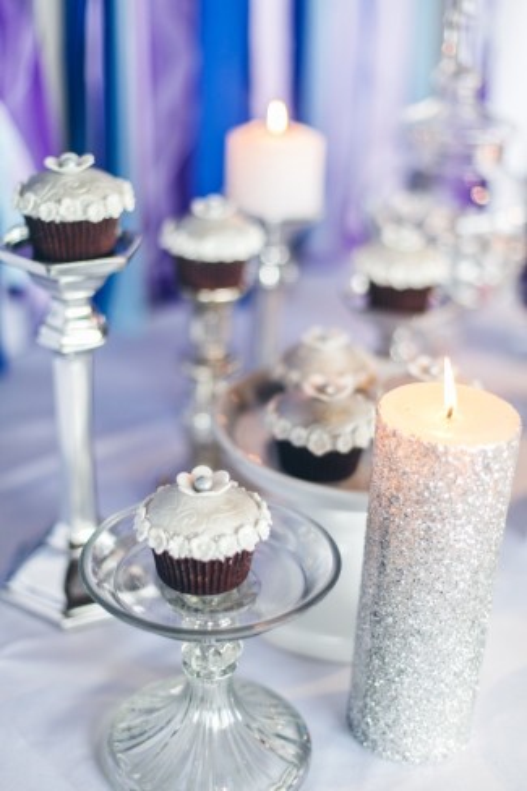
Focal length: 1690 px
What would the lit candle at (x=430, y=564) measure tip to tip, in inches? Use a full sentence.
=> End to end, the lit candle at (x=430, y=564) spans about 8.1 inches.
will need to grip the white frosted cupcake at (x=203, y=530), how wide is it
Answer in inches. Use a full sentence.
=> From the image, the width of the white frosted cupcake at (x=203, y=530) is estimated at 2.6 inches.
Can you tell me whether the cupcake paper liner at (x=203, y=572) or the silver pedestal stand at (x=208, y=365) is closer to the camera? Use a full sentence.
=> The nearer to the camera, of the cupcake paper liner at (x=203, y=572) and the silver pedestal stand at (x=208, y=365), is the cupcake paper liner.
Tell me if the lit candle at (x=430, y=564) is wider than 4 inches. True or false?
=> false
